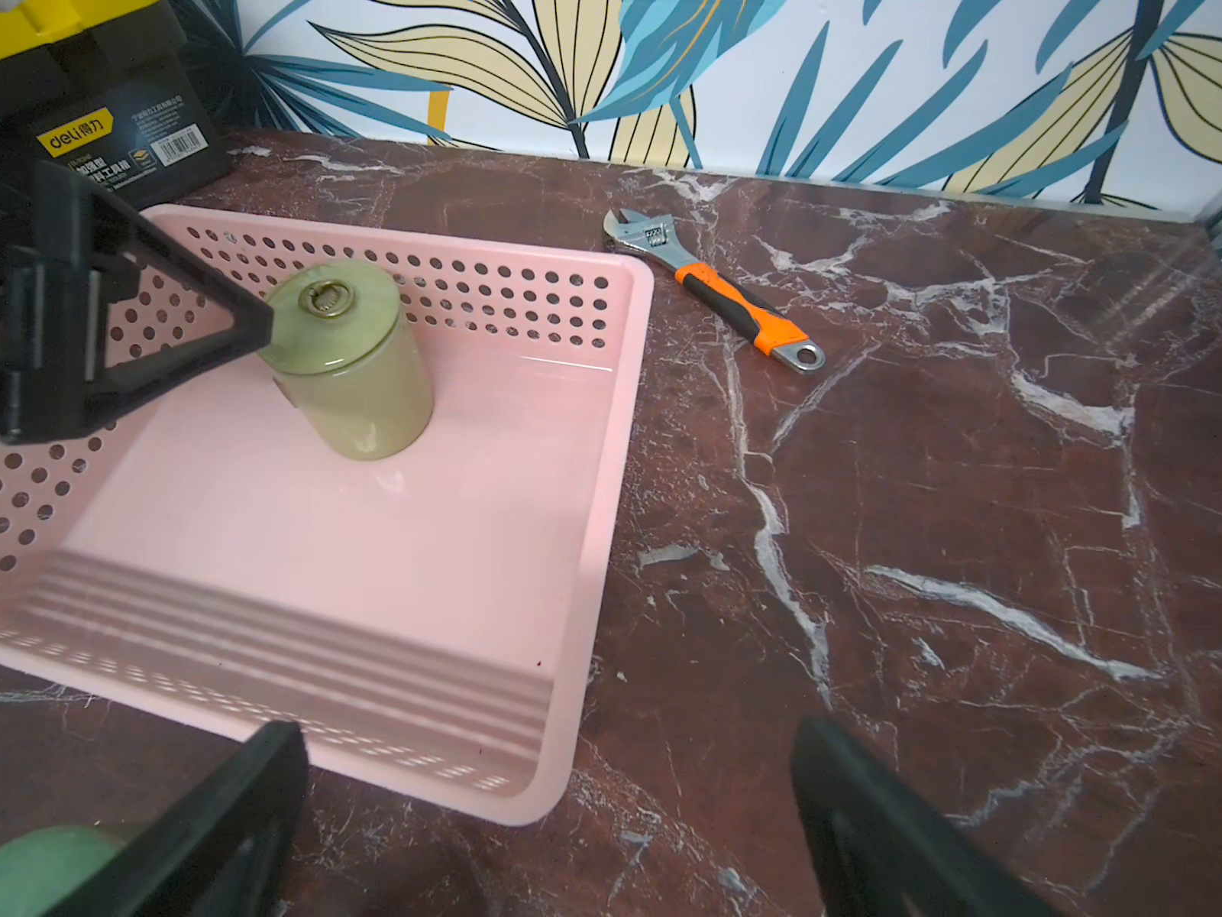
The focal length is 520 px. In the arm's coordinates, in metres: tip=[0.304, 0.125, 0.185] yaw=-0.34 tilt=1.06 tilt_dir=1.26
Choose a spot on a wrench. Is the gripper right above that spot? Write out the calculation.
Wrench: pixel (713, 290)
Spot straight below the gripper: (559, 782)
Error right in the image ≈ 0.111 m
Error up in the image ≈ 0.289 m
Image right, in the arm's axes = (cos(yaw), sin(yaw)) = (cos(-0.34), sin(-0.34)) = (0.943, -0.333)
Image up, in the arm's axes = (-sin(yaw), cos(yaw)) = (0.333, 0.943)
Move = error right × image right + error up × image up = 0.111 × (0.943, -0.333) + 0.289 × (0.333, 0.943) = (0.201, 0.236) m
Goal = tip + move = (0.304, 0.125) + (0.201, 0.236) = (0.505, 0.361) m
Length of the move = √(0.201² + 0.236²) = 0.310 m
Lined up (within 0.02 m)? 0.310 ≥ 0.02, so no
